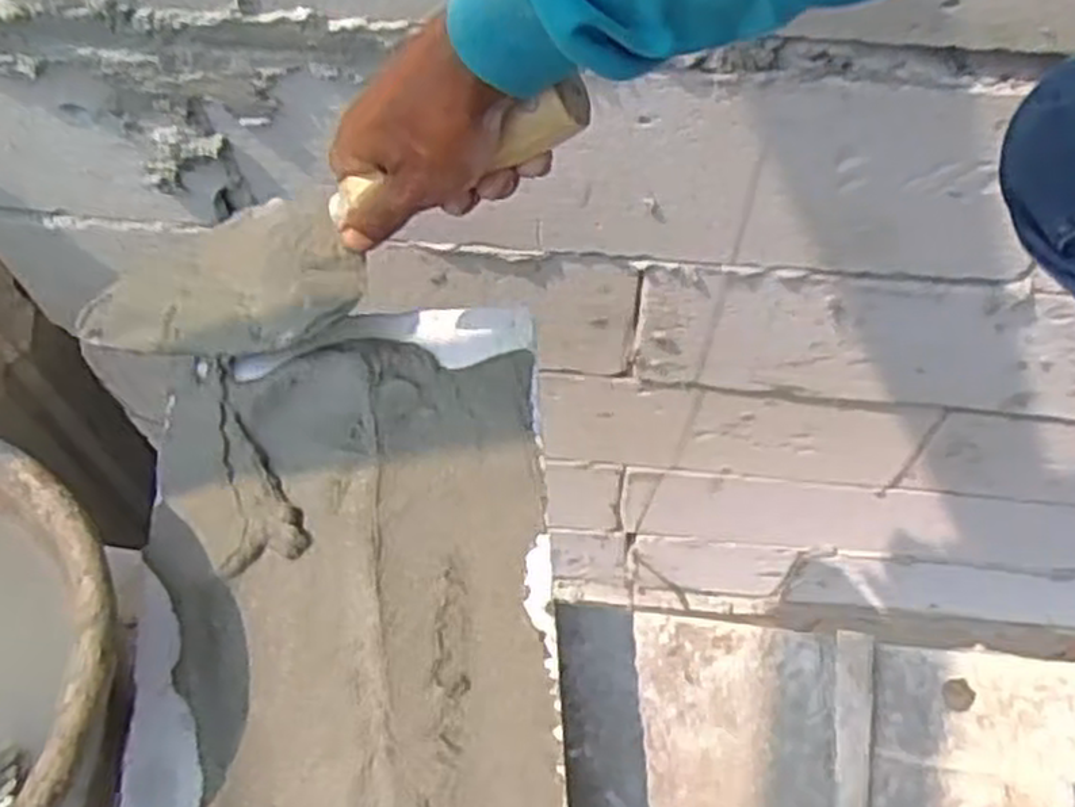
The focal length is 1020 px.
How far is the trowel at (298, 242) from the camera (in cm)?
51.2
